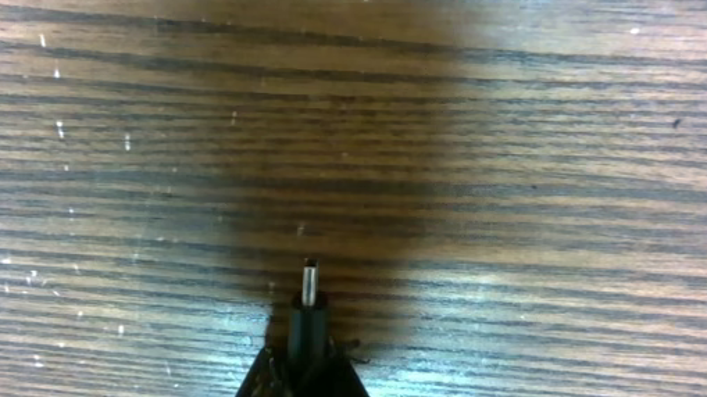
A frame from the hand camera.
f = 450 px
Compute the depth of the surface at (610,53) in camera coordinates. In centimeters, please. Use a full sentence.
The range from the camera to the surface at (610,53) is 7.5 centimeters.
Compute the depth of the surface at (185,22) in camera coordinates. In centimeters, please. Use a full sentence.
The range from the camera to the surface at (185,22) is 7.3 centimeters.
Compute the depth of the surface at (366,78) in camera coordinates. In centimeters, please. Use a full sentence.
The range from the camera to the surface at (366,78) is 7.7 centimeters.
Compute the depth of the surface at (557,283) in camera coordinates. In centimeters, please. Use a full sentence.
The range from the camera to the surface at (557,283) is 9.0 centimeters.
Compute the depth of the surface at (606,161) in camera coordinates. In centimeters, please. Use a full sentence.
The range from the camera to the surface at (606,161) is 8.2 centimeters.
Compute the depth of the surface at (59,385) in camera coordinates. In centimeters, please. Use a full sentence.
The range from the camera to the surface at (59,385) is 10.1 centimeters.
